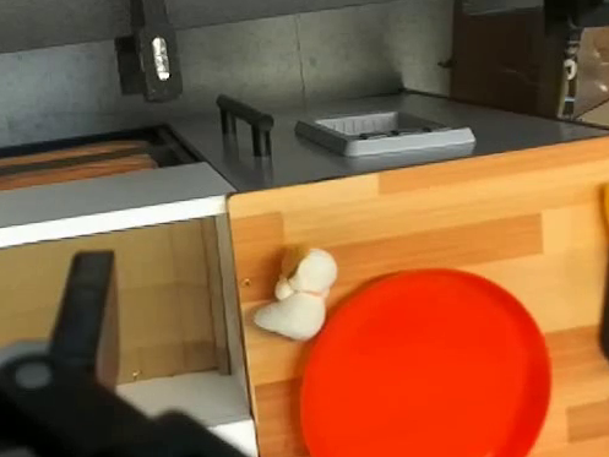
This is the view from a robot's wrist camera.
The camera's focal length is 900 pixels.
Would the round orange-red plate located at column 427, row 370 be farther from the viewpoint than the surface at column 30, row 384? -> yes
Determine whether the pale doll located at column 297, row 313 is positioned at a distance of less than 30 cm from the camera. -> no
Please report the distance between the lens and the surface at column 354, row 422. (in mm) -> 665
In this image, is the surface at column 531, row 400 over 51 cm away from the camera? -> yes
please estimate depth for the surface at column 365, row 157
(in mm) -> 696
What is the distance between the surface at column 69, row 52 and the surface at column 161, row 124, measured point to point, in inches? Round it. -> 6
